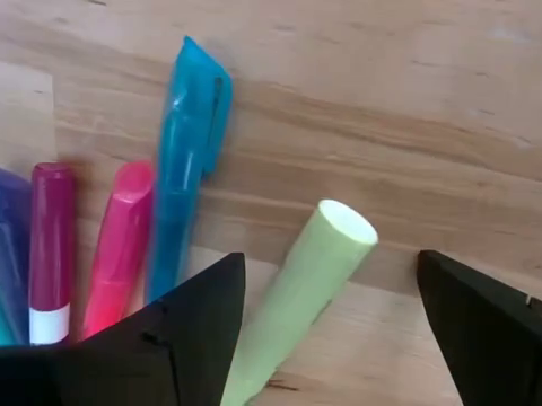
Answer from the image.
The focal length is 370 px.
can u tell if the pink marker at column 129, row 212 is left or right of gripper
left
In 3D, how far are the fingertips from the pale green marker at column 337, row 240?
1.1 centimetres
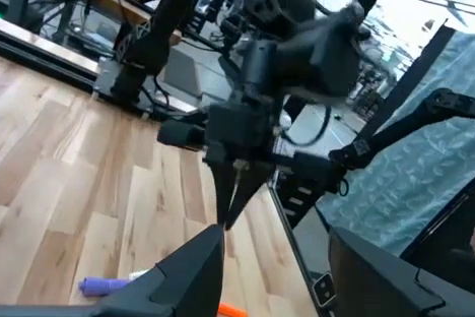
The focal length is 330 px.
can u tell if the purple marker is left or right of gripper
left
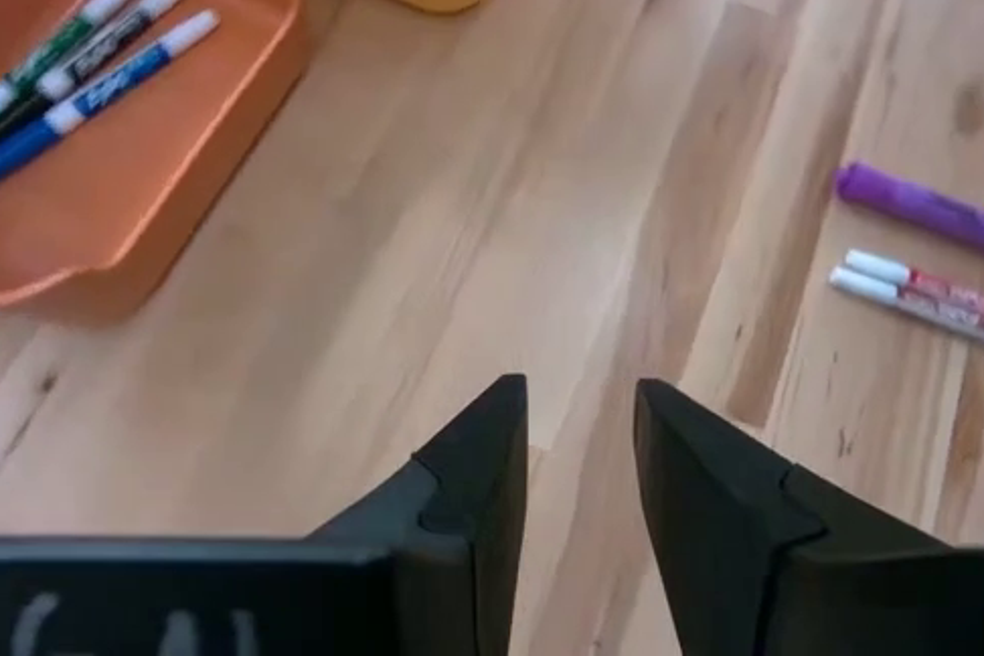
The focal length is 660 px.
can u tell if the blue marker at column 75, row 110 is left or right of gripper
left
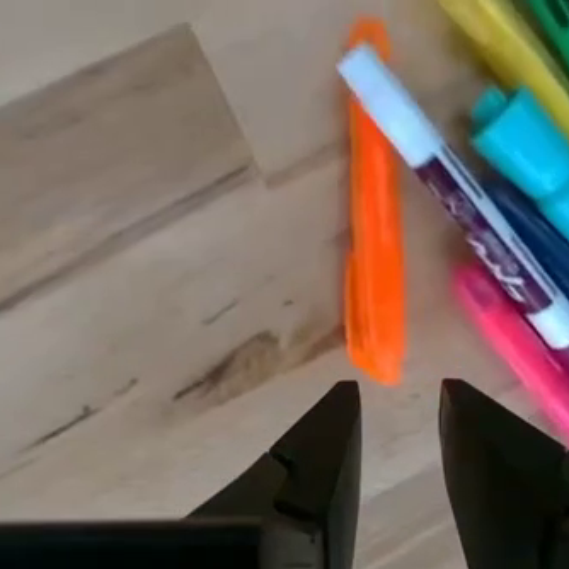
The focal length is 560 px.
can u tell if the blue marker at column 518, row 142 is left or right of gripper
right
